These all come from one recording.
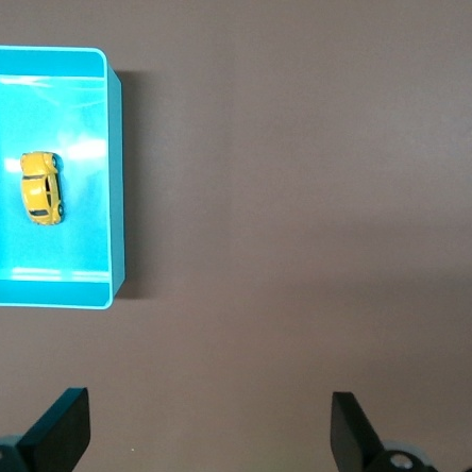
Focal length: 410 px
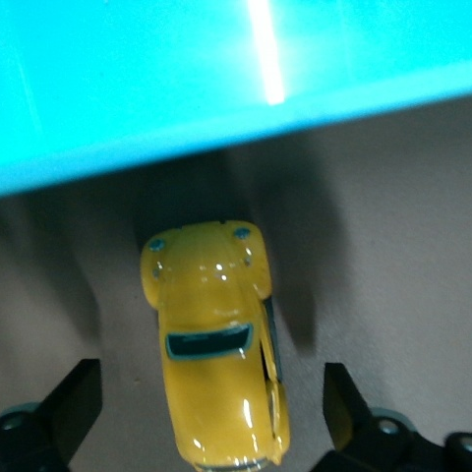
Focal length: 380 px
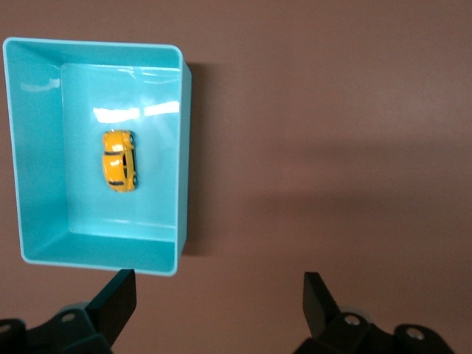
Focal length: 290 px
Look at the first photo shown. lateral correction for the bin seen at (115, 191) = left
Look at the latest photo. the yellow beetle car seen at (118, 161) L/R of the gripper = left
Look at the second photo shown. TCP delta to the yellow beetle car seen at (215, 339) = right 0.1 in; up 1.2 in; back 1.3 in
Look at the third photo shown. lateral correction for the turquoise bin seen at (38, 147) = left
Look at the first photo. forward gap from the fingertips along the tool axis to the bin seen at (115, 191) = 15.8 in
